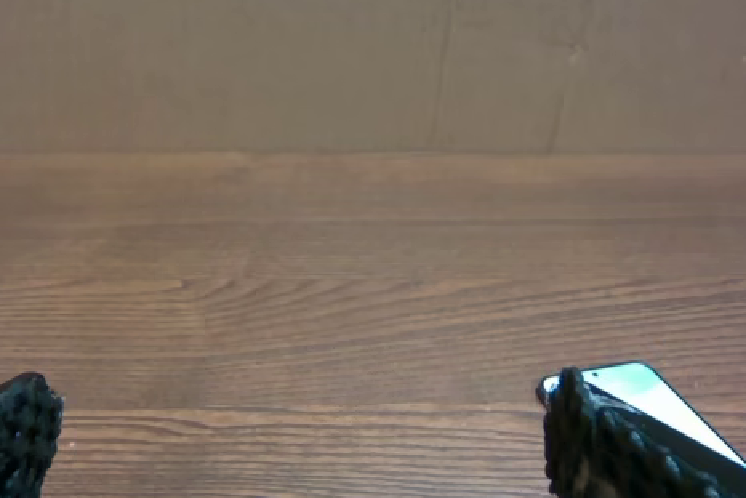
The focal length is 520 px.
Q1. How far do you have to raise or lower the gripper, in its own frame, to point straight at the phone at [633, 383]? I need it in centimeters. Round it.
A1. 15 centimeters down.

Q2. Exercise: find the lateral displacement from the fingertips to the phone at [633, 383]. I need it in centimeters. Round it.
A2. 19 centimeters right.

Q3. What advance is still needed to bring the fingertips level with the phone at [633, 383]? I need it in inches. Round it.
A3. 6 inches.

